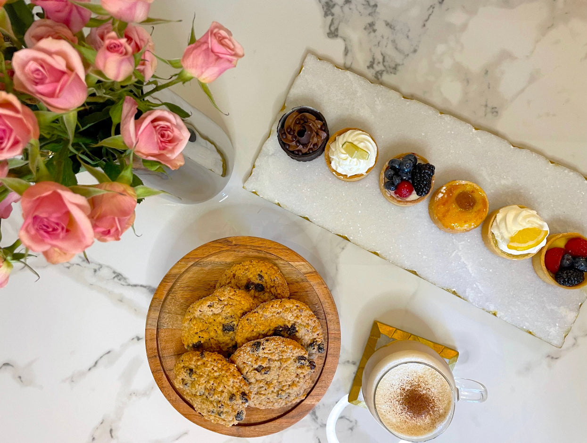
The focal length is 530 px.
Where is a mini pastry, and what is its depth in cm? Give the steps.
Position in the image: (515, 232)
Edges: (481, 231), (548, 234)
Span in pixels = √((548 − 481)² + (234 − 231)²) = 67 px
True span ≈ 6.7 cm
Distance = focal length × true span / span in pixels = 530 × 6.7 / 67 = 53.0 cm
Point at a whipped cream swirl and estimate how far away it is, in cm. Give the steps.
Position in the image: (515, 225)
Edges: (491, 229), (548, 225)
Span in pixels = √((548 − 491)² + (229 − 225)²) = 57 px
True span ≈ 5.7 cm
Distance = focal length × true span / span in pixels = 530 × 5.7 / 57 = 53.0 cm
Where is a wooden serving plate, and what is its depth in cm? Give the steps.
Position in the image: (203, 284)
Edges: (162, 279), (330, 383)
Span in pixels = √((330 − 162)² + (383 − 279)²) = 198 px
True span ≈ 19.6 cm
Distance = focal length × true span / span in pixels = 530 × 19.6 / 198 = 52.5 cm
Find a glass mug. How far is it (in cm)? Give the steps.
Position in the image: (411, 392)
Edges: (337, 404), (483, 385)
Span in pixels = √((483 − 337)² + (404 − 385)²) = 147 px
True span ≈ 14.1 cm
Distance = focal length × true span / span in pixels = 530 × 14.1 / 147 = 50.8 cm
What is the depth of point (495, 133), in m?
0.578
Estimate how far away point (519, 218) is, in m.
0.529
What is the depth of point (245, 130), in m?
0.587
